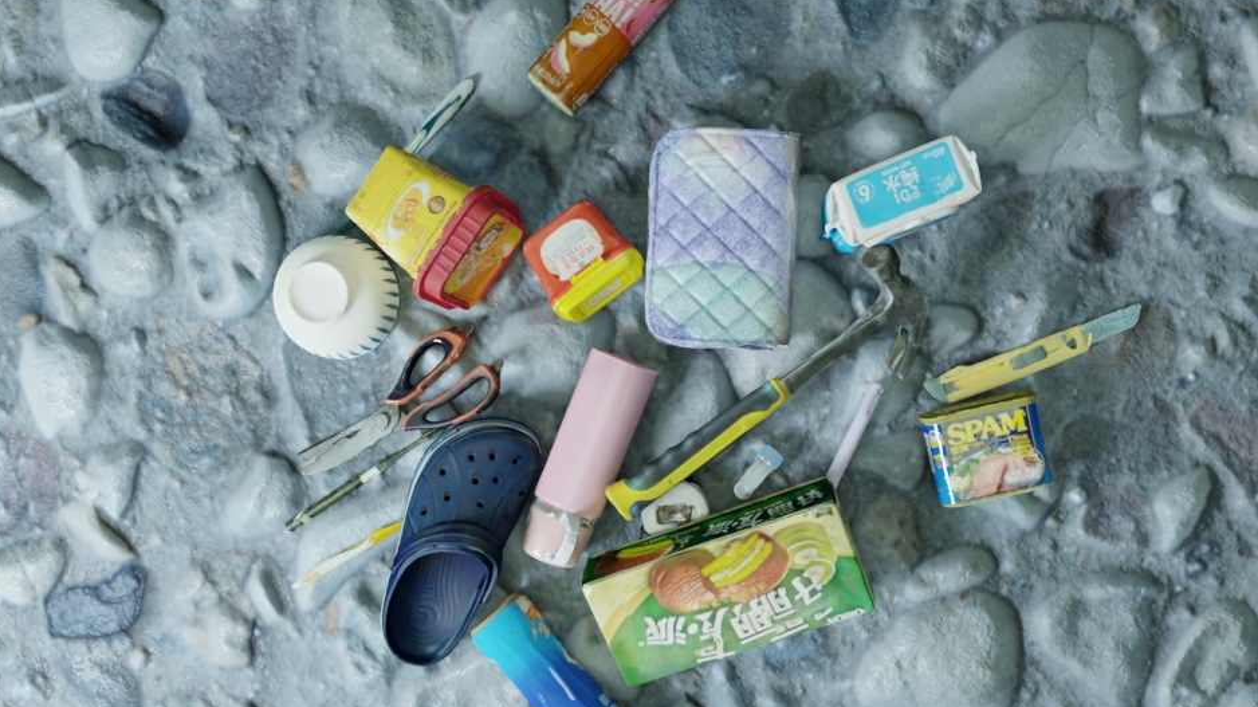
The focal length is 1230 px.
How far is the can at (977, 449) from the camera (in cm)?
109.3
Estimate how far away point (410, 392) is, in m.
1.158
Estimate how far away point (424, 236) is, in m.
1.052
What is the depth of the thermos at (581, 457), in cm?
111.9
